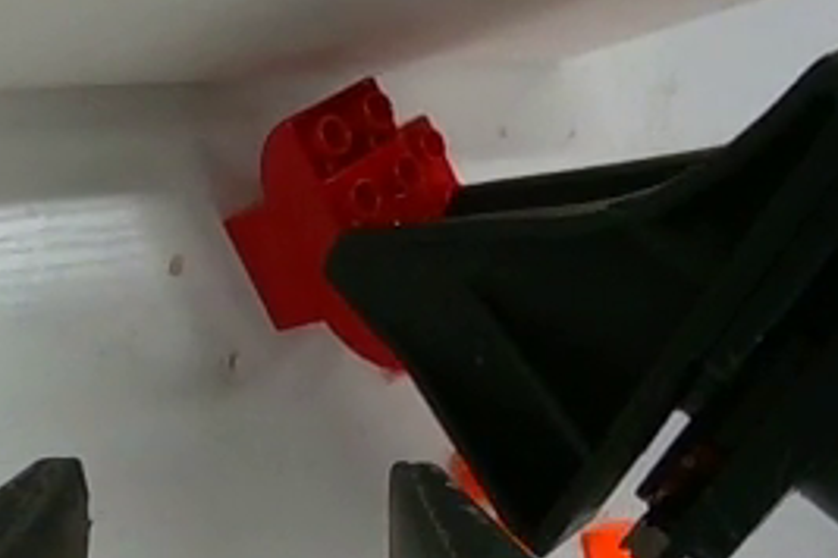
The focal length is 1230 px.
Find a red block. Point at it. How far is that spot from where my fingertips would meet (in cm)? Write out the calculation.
Where the fingertips would meet: at (253, 487), depth ≈ 14.9 cm
Red block: at (340, 170), depth ≈ 28.4 cm
Ahead = object depth − fingertip depth = 28.4 − 14.9 = 13.5 cm
Right of the fingertips ≈ 1.5 cm
Down from the fingertips ≈ -5.8 cm
Straight-line distance = √(ahead² + right² + down²) = √(13.5² + 1.5² + (-5.8)²) = 14.8 cm
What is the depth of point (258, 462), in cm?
30.1
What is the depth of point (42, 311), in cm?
27.2
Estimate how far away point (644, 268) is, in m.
0.204
